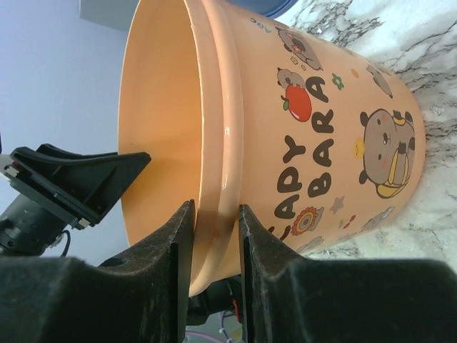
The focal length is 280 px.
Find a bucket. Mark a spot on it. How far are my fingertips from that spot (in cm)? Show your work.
Where the fingertips would meet: pixel (219, 210), depth ≈ 14.9 cm
Bucket: pixel (255, 113), depth ≈ 14.9 cm
Ahead = object depth - fingertip depth = 14.9 - 14.9 = 0.0 cm
Right of the fingertips ≈ 1.9 cm
Down from the fingertips ≈ -5.1 cm
Distance = sqrt(ahead^2 + right^2 + down^2) = sqrt(0.0^2 + 1.9^2 + (-5.1)^2) = 5.4 cm
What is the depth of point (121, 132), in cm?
31.1
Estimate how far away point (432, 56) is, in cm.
26.3
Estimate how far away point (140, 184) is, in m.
0.31
